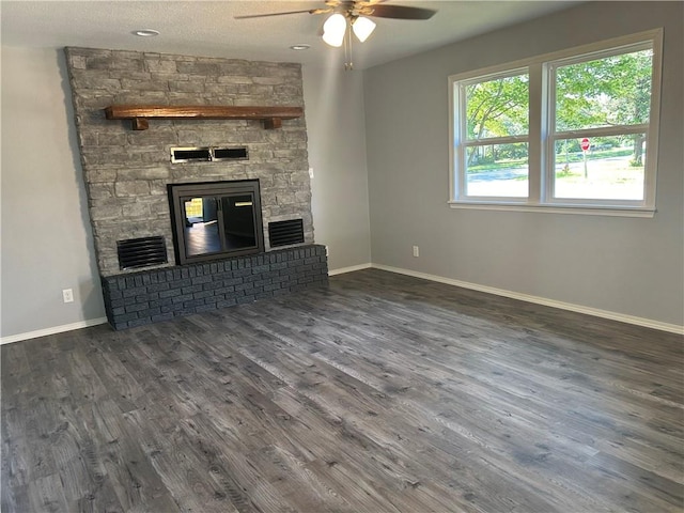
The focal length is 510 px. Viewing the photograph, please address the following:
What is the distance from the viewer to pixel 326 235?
5.92 metres

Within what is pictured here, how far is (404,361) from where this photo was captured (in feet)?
10.9

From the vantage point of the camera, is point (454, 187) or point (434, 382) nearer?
point (434, 382)

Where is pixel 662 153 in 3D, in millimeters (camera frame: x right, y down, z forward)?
(2199, -709, 3475)

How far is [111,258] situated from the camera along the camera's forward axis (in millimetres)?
4473

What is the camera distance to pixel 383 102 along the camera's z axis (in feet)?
18.7

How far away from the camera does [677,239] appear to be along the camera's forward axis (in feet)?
11.5

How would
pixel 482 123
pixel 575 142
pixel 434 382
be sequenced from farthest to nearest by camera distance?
pixel 482 123, pixel 575 142, pixel 434 382

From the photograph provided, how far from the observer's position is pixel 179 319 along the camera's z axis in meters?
4.59

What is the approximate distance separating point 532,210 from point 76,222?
3.96 meters

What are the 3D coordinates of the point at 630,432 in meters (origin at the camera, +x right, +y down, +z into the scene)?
(1.35, 0.82, 2.36)

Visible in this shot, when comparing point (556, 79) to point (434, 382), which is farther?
point (556, 79)

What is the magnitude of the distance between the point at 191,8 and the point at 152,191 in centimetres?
184

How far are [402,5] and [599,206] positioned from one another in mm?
2109

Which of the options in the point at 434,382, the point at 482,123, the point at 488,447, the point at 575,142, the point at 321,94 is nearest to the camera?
the point at 488,447

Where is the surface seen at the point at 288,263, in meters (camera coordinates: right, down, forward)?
(-0.56, 0.07, 5.28)

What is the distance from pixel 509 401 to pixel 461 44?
3.41 m

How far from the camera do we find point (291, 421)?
104 inches

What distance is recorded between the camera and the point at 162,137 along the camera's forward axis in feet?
15.2

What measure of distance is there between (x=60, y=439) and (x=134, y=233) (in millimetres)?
2332

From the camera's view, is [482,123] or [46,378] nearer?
[46,378]

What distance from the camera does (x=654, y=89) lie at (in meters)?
3.44

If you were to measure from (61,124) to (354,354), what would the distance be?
311 cm
